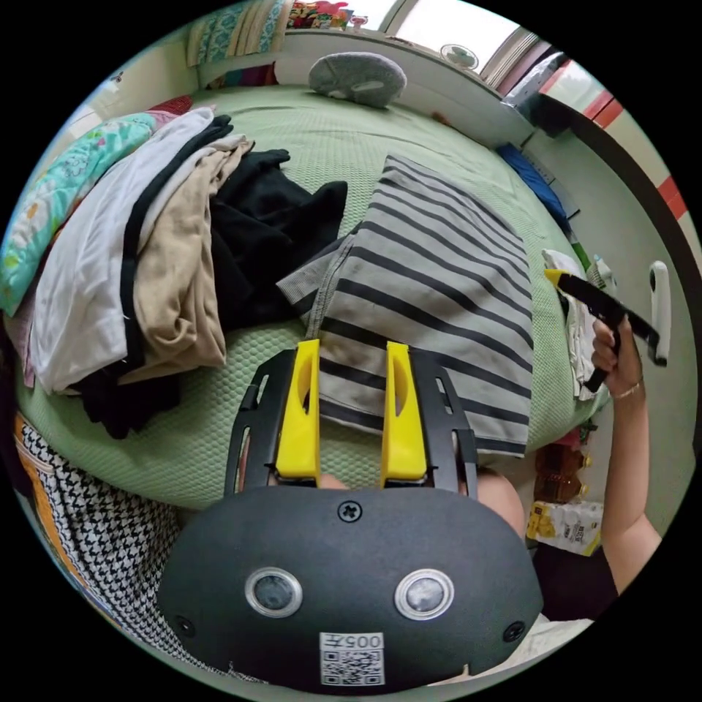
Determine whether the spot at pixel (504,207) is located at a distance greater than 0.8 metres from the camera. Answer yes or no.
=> no
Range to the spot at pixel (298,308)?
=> Maybe 17.3 centimetres.
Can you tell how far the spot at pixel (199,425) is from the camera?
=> Its depth is about 14.8 centimetres.
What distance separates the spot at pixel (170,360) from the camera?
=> I'd say 10.9 centimetres.
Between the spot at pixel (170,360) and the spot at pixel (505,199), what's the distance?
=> Roughly 80.0 centimetres.
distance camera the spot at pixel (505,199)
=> Maybe 39.7 centimetres.
